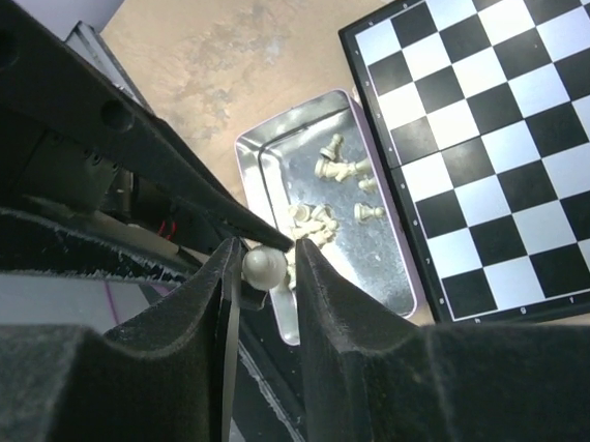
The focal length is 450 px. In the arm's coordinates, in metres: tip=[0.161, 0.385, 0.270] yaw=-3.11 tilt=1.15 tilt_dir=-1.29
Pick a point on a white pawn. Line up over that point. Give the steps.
White pawn: at (262, 266)
Spot straight below the gripper: (270, 247)
Gap right in the image ≈ -0.001 m
Gap up in the image ≈ -0.006 m
Image right, in the arm's axes = (cos(yaw), sin(yaw)) = (cos(-3.11), sin(-3.11)) = (-1.000, -0.032)
Image up, in the arm's axes = (-sin(yaw), cos(yaw)) = (0.032, -1.000)
Move = gap right × image right + gap up × image up = -0.001 × (-1.000, -0.032) + (-0.006) × (0.032, -1.000) = (0.001, 0.006) m
New position = tip + move = (0.161, 0.385) + (0.001, 0.006) = (0.162, 0.391) m
Distance to move = √(0.001² + 0.006²) = 0.006 m
Lined up to begin with (within 0.02 m)? 0.006 < 0.02, so yes
